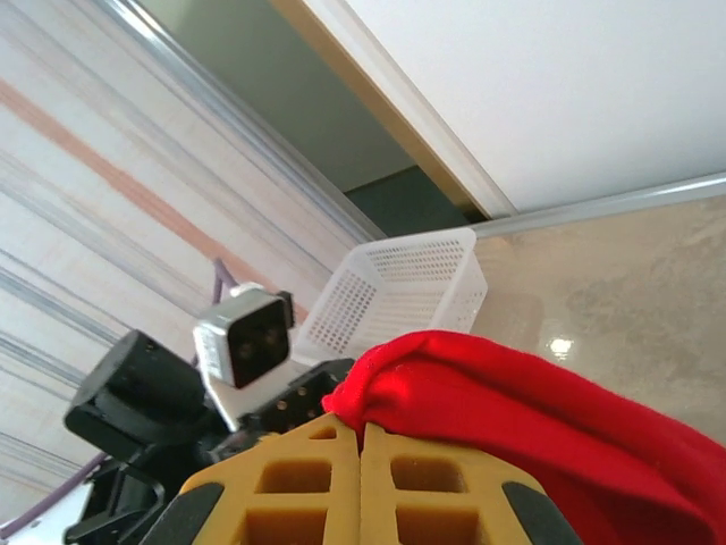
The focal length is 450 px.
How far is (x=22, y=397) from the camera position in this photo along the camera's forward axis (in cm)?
65.8

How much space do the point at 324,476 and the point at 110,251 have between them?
2.589 ft

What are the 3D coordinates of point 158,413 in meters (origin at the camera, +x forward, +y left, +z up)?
(0.273, 0.124, -0.088)

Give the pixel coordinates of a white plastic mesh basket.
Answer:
(396, 288)

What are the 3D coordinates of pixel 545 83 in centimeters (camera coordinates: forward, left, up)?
(62.1, -25.8, 26.0)

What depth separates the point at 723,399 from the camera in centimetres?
40.3

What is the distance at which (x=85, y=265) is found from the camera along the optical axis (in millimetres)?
717

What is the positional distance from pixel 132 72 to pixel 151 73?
0.031m

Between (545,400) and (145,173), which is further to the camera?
(145,173)

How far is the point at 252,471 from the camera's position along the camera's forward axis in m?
0.064

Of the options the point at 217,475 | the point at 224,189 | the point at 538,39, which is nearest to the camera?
the point at 217,475

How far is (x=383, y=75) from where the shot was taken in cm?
74.4

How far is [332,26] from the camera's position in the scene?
0.704 m

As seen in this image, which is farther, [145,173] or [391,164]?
[391,164]

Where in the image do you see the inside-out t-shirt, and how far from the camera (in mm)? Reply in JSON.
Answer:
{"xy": [511, 386], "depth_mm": 86}

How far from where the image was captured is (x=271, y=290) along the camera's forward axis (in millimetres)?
901

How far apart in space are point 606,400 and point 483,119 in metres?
0.709

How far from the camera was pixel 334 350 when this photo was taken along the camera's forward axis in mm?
876

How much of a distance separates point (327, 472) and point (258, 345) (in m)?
0.177
